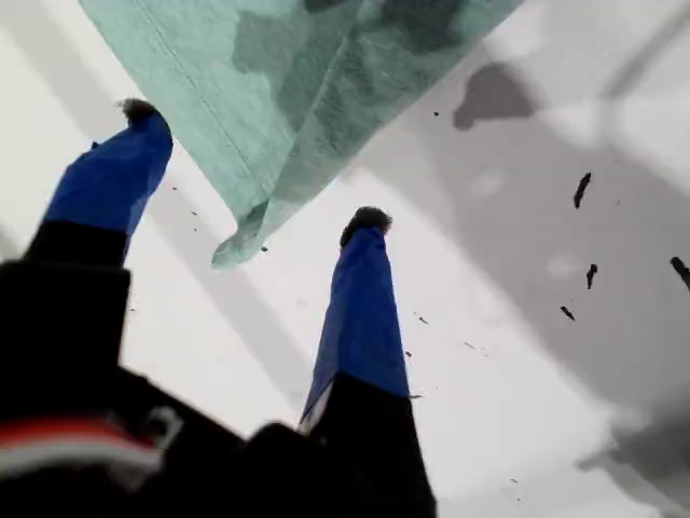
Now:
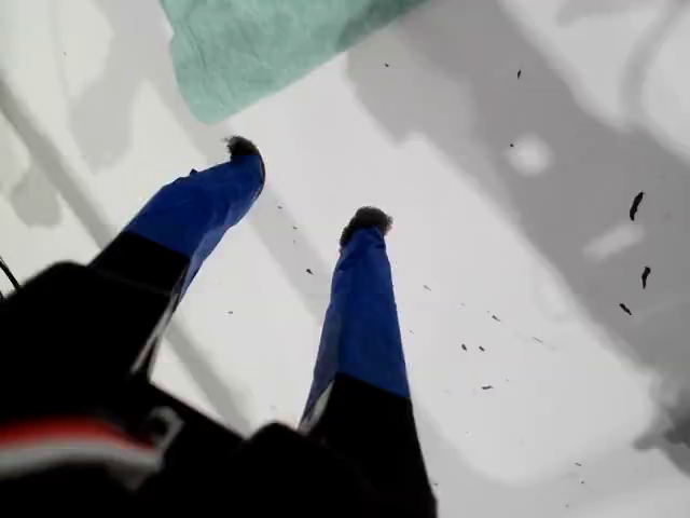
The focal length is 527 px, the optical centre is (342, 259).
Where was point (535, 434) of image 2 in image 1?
[470, 446]
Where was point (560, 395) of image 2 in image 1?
[495, 407]
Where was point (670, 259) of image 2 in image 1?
[619, 260]
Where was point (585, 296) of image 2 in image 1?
[522, 299]
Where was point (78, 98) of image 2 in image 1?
out of view
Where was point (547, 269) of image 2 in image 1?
[478, 267]
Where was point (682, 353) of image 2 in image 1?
[632, 367]
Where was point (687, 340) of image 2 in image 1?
[637, 353]
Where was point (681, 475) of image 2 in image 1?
[628, 497]
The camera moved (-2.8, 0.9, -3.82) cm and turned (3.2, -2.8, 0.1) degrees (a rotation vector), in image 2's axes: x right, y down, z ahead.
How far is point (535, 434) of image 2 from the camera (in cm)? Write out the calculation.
Match in image 1: (470, 446)
Lens distortion: small
With the camera's turn undone = (470, 446) rotated by (-3.2, 2.8, -0.1) degrees = (501, 482)
Disparity in y = 482 − 434 = 48 px
Pixels from centre = 482 − 259 = 223 px
Depth = (focal length × move down − pixels from centre × move ahead) / disparity = (527 × 0.9 − 223 × (-3.82)) / 48 = (474.3 − (-851.86)) / 48 = 1326.16 / 48 = 27.6 cm
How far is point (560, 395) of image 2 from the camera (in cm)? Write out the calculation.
Match in image 1: (495, 407)
Lens distortion: small
With the camera's turn undone = (495, 407) rotated by (-3.2, 2.8, -0.1) degrees = (527, 442)
Disparity in y = 442 − 395 = 47 px
Pixels from centre = 442 − 259 = 183 px
Depth = (focal length × move down − pixels from centre × move ahead) / disparity = (527 × 0.9 − 183 × (-3.82)) / 47 = (474.3 − (-699.06)) / 47 = 1173.36 / 47 = 25.0 cm
